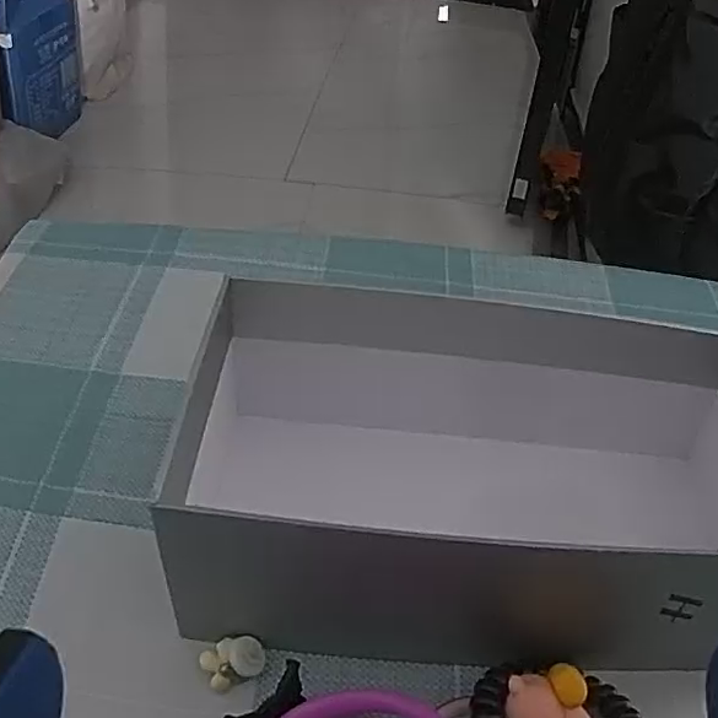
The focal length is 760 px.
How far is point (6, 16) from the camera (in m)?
1.02
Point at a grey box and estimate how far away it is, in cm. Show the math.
Pixel: (384, 470)
Endpoints: (481, 664), (514, 304)
Apparent size = √((514 − 481)² + (664 − 304)²) = 362 px
Actual size ≈ 11.6 cm
Depth = focal length × actual size ÷ apparent size = 760 × 11.6 ÷ 362 = 24.4 cm
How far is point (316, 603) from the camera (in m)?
0.20
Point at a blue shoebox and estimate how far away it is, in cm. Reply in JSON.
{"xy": [37, 27], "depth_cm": 108.6}
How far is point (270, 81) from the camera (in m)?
1.56
